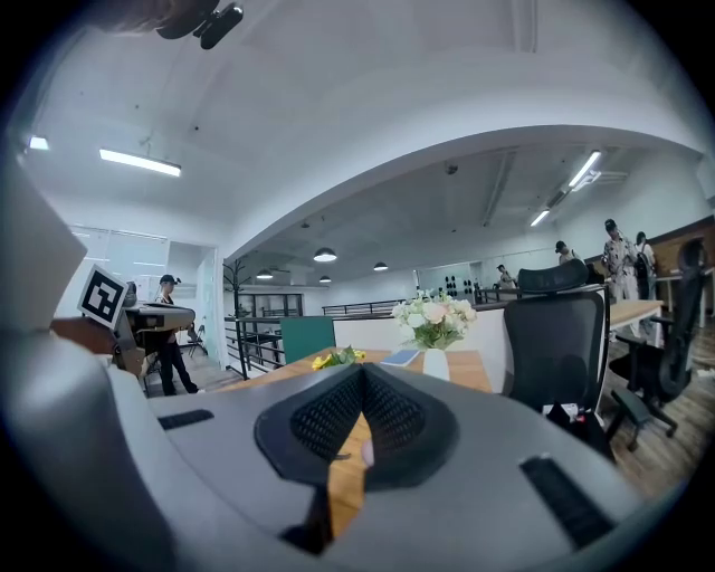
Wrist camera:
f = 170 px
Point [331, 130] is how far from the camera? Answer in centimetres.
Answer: 152.4 centimetres
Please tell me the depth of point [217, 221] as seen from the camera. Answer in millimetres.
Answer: 2655 millimetres
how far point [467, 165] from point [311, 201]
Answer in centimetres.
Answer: 321.6 centimetres
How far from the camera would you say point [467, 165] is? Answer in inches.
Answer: 104.2 inches
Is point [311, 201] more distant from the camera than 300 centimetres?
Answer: No
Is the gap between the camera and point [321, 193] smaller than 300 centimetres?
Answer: Yes
